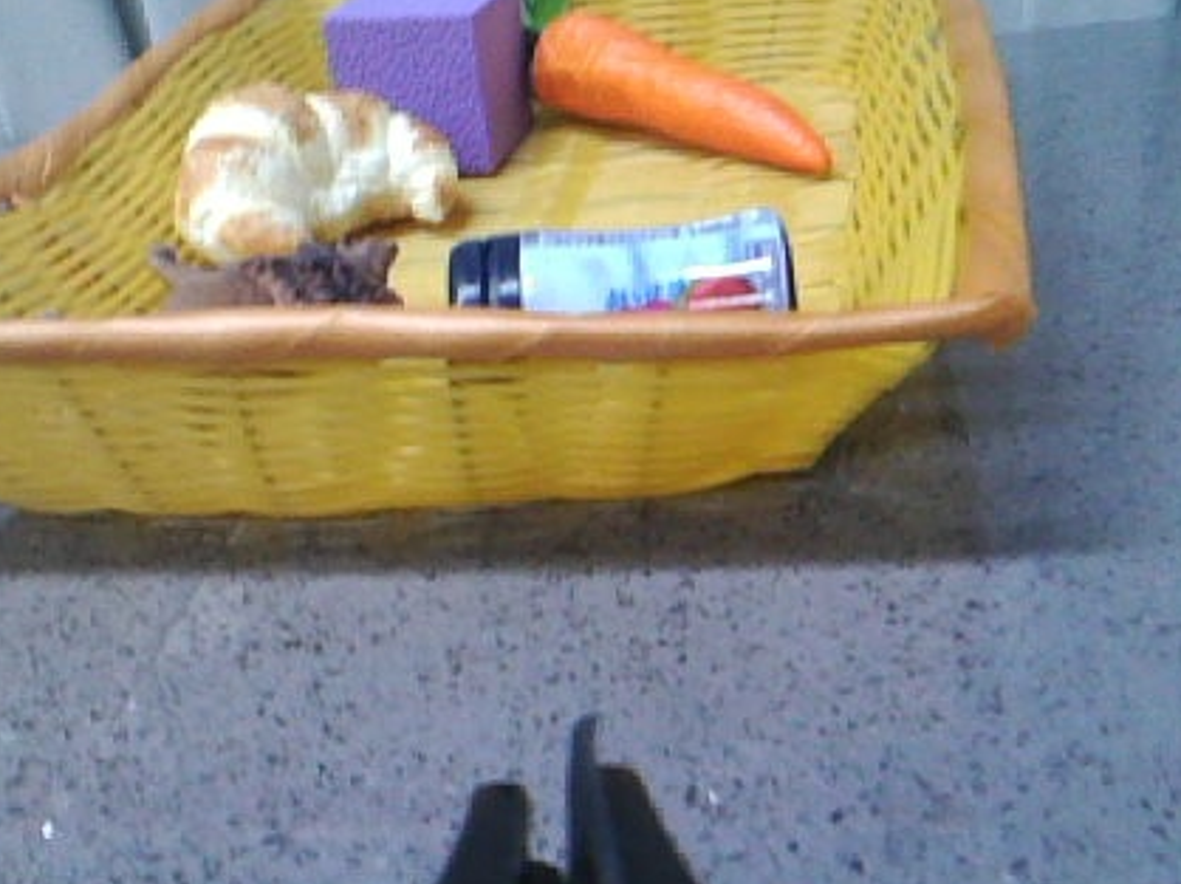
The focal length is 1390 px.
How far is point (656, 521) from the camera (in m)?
0.316
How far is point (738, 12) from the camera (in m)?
0.581
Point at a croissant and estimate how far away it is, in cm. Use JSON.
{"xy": [281, 168], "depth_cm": 46.2}
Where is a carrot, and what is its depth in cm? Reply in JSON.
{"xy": [608, 72], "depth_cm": 52.9}
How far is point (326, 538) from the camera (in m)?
0.328
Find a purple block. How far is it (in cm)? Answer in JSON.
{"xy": [433, 43], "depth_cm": 50.9}
